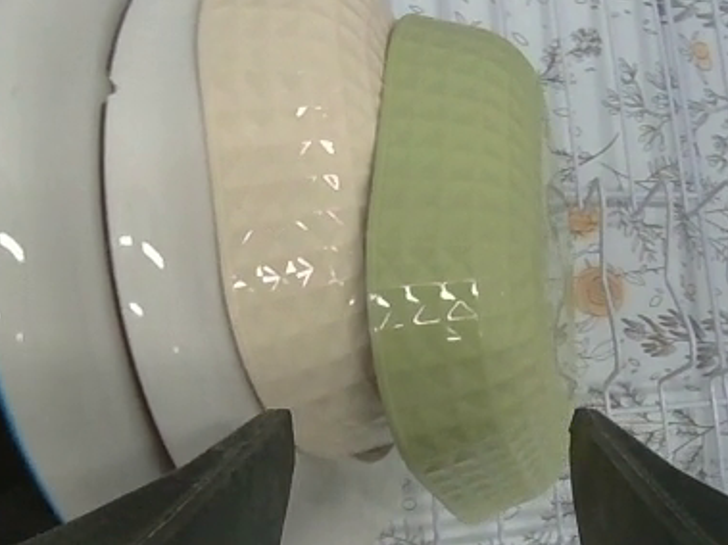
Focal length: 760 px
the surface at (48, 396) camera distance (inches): 6.1
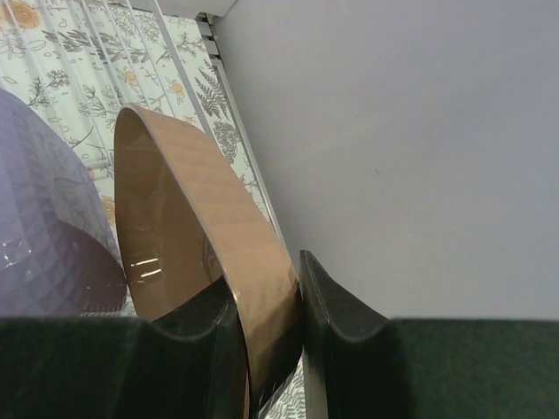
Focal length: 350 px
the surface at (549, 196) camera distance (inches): 12.0
